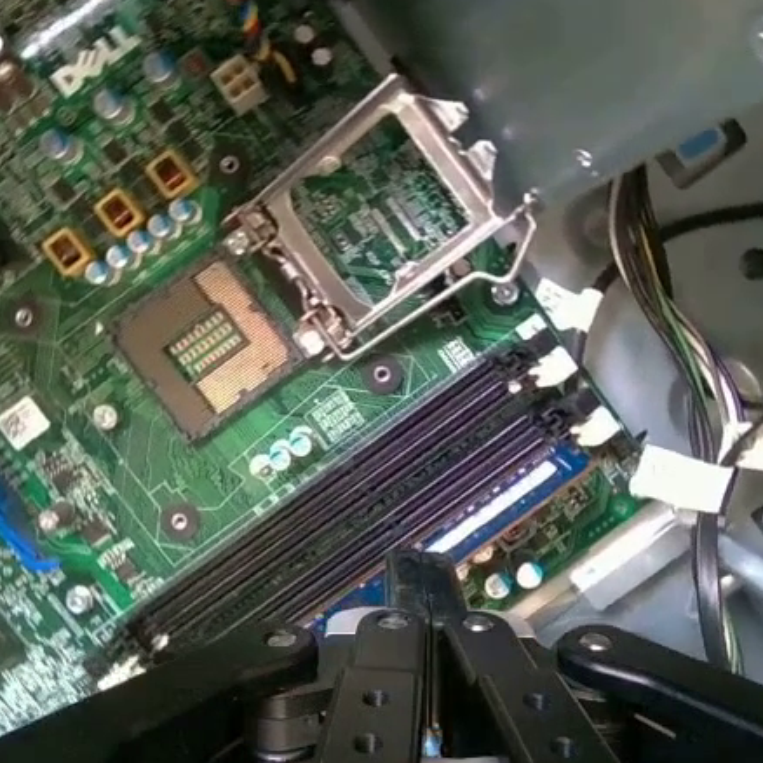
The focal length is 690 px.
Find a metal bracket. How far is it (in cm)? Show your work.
Pixel: (267, 223)
Edge pixels: (304, 298), (491, 144)
Apparent size = sqrt((491 - 304)^2 + (298 - 144)^2) = 242 px
Physical size: about 6.6 cm
Distance = focal length * physical size / apparent size = 690 * 6.6 / 242 = 18.8 cm
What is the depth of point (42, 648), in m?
0.209
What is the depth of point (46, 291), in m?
0.200
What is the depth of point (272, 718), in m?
0.101
